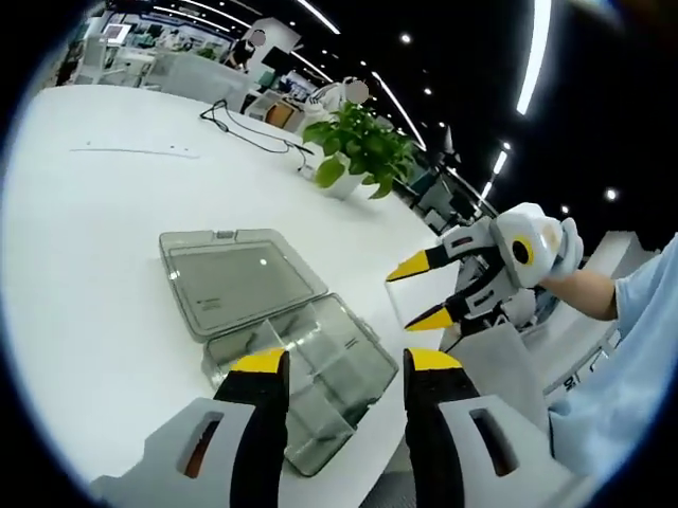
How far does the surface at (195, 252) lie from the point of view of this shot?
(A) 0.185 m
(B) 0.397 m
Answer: A
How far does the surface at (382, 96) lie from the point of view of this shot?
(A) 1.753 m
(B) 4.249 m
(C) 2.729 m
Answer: B
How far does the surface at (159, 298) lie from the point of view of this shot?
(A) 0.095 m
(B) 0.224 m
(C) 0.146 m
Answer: C
